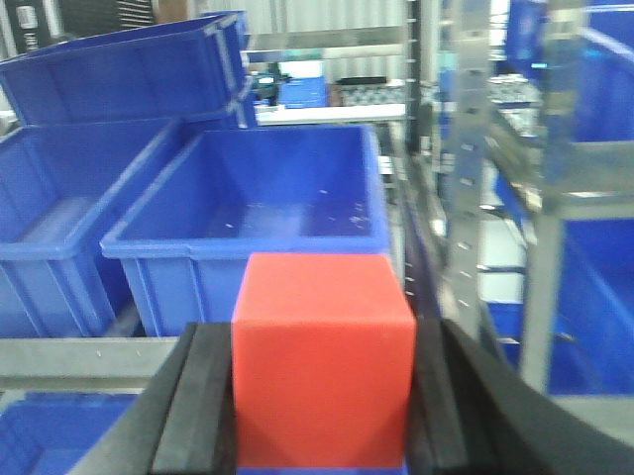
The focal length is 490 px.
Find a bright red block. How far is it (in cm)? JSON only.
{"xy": [324, 324], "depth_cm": 8.5}
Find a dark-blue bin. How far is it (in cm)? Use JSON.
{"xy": [241, 193], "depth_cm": 103.4}
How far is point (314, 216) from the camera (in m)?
0.987
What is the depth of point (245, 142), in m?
0.909
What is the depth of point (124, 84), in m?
0.970
